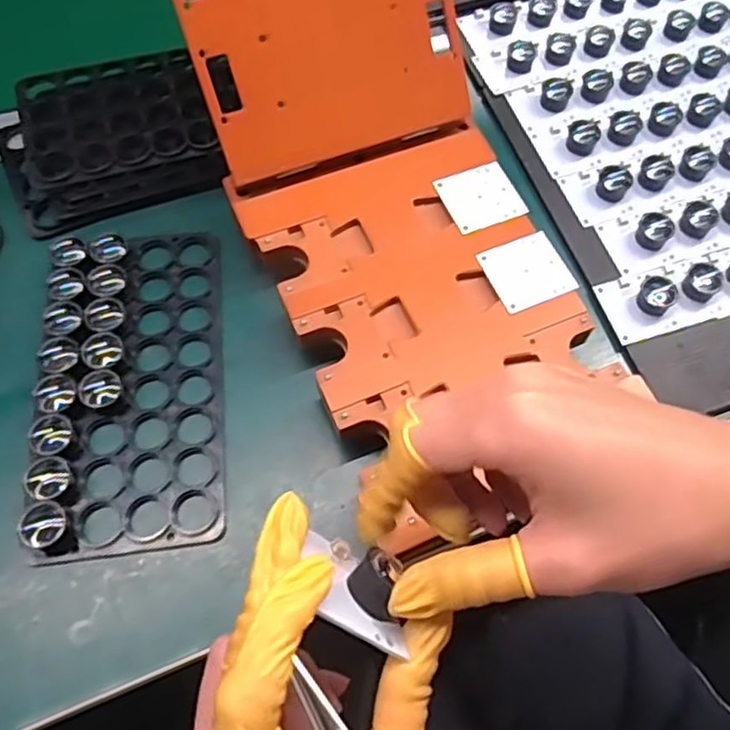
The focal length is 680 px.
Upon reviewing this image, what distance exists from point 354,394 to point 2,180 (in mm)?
285

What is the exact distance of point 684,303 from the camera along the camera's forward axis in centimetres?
41.8

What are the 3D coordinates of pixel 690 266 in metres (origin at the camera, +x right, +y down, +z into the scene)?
(0.213, -0.065, 0.428)

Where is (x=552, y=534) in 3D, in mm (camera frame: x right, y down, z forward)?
(61, 55, 220)

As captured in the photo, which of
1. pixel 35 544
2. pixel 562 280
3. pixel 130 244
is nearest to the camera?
pixel 35 544

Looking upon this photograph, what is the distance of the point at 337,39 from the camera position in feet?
1.293

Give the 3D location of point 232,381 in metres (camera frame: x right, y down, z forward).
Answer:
(-0.077, 0.009, 0.405)

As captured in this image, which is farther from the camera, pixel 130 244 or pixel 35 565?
pixel 130 244

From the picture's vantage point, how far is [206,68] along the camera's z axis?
37.7 centimetres

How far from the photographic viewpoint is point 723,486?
0.701 feet

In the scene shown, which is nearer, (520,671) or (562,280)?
(562,280)

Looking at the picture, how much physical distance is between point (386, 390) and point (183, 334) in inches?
5.20

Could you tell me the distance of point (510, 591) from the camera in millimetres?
223

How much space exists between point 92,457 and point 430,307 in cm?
20.4

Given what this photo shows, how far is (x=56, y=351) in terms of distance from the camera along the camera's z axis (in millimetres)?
391

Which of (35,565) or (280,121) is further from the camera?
(280,121)

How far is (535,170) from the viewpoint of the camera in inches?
18.47

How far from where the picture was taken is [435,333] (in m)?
0.382

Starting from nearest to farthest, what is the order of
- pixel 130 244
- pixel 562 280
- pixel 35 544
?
pixel 35 544 < pixel 562 280 < pixel 130 244

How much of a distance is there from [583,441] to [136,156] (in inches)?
14.12

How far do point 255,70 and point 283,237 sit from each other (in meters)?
0.095

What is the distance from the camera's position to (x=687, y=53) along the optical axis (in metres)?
0.506

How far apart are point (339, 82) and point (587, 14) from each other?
0.267 metres
